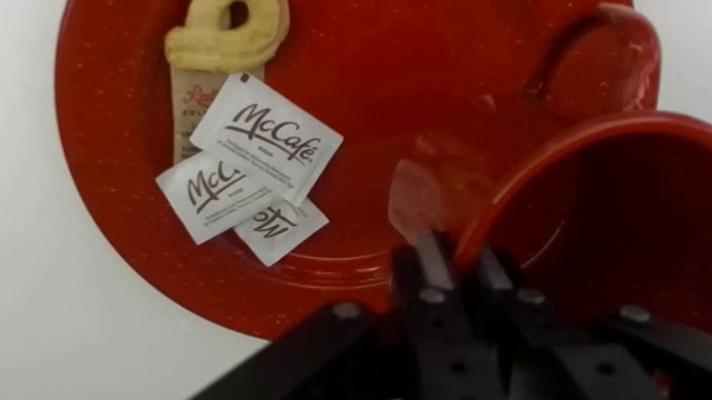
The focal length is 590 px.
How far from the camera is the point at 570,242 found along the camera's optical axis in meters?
0.229

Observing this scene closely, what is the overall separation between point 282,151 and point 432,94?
3.12 inches

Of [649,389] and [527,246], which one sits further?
[527,246]

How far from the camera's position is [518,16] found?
27.8 cm

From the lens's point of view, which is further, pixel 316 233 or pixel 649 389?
pixel 316 233

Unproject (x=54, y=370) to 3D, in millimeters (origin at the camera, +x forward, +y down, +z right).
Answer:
(352, 103, -182)

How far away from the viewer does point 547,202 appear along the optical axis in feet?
0.755

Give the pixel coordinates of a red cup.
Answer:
(634,219)

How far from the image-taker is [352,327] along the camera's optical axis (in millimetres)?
115

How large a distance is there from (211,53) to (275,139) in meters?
0.052

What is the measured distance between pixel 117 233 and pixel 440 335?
0.746ft

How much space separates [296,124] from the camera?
28.8cm

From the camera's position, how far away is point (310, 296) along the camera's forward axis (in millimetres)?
330

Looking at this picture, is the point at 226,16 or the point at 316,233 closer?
the point at 226,16

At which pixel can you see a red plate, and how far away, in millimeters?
(367, 37), 279 millimeters

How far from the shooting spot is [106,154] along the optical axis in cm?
27.6

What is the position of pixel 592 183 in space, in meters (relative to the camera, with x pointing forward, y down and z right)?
(0.220, -0.006, 0.086)

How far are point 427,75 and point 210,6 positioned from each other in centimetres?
10.7

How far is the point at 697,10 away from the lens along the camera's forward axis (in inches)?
11.58
